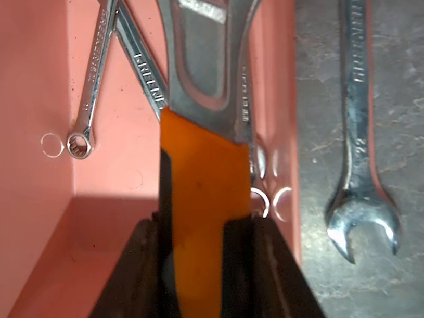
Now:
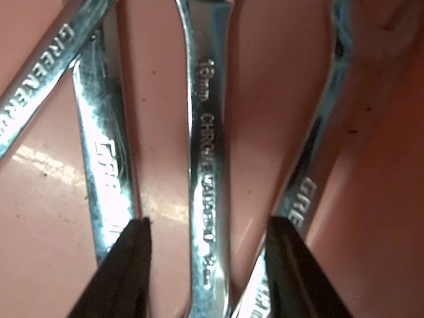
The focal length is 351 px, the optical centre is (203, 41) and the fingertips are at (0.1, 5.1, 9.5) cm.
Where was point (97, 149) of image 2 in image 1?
[137, 62]
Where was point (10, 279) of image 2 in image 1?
[125, 152]
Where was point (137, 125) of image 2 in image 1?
[150, 46]
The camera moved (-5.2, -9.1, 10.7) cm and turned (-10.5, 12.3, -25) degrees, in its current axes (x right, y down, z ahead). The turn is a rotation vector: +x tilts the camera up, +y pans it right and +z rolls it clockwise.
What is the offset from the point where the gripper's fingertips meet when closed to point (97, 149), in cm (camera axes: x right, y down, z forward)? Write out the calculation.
Same point in image 1: (137, 62)
Lens distortion: small
With the camera's turn undone = (137, 62) rotated by (10.5, -12.3, 25) degrees = (67, -51)
Shift in y = -51 - 149 = -200 px
Pixels from centre = -51 - 41 = -92 px
Depth = (focal length × move down - pixels from centre × move ahead) / shift = (351 × (-9.1) - (-92) × 10.7) / (-200) = (-3194.1 - (-984.4)) / (-200) = -2209.7 / (-200) = 11.0 cm
Right of the camera ≈ -3.3 cm
Down from the camera ≈ 3.2 cm
From the fingertips = (right, down, depth) - fingertips = (-3.3, 3.2, 11.0) - (0.1, 5.1, 9.5) = (-3.4, -1.9, 1.5) cm
Is that point where the fingertips would close? no
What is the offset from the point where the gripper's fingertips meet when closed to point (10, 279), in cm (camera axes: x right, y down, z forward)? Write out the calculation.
Same point in image 1: (125, 152)
Lens distortion: small
With the camera's turn undone = (125, 152) rotated by (10.5, -12.3, 25) degrees = (18, 31)
Shift in y = 31 - 279 = -248 px
Pixels from centre = 31 - 41 = -10 px
Depth = (focal length × move down - pixels from centre × move ahead) / shift = (351 × (-9.1) - (-10) × 10.7) / (-248) = (-3194.1 - (-107)) / (-248) = -3087.1 / (-248) = 12.4 cm
Right of the camera ≈ -6.8 cm
Down from the camera ≈ 7.9 cm
From the fingertips = (right, down, depth) - fingertips = (-6.8, 7.9, 12.4) - (0.1, 5.1, 9.5) = (-6.9, 2.8, 2.9) cm
Is that point where the fingertips would close? no
